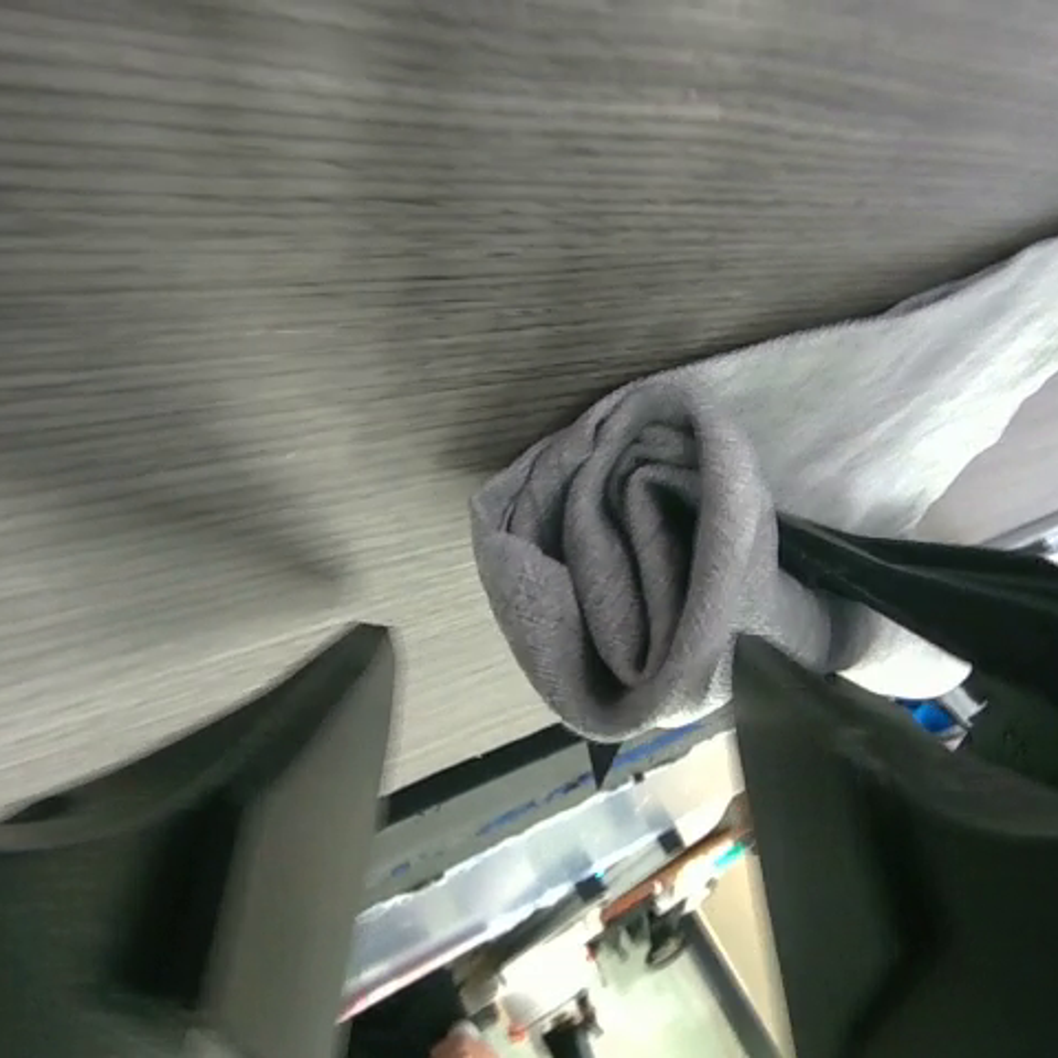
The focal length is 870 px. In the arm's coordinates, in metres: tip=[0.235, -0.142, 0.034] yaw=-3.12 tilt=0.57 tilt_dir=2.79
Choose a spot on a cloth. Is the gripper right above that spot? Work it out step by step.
Cloth: pixel (629, 530)
Spot straight below the gripper: (560, 639)
Error right in the image ~ 0.016 m
Error up in the image ~ 0.016 m
Image right, in the arm's axes = (cos(yaw), sin(yaw)) = (cos(-3.12), sin(-3.12)) = (-1.000, -0.022)
Image up, in the arm's axes = (-sin(yaw), cos(yaw)) = (0.022, -1.000)
Move = error right * image right + error up * image up = 0.016 * (-1.000, -0.022) + 0.016 * (0.022, -1.000) = (-0.016, -0.016) m
New position = tip + move = (0.235, -0.142) + (-0.016, -0.016) = (0.219, -0.158) m
Distance to move = sqrt((-0.016)**2 + (-0.016)**2) = 0.023 m
Lined up (within 0.02 m)? 0.023 >= 0.02, so no
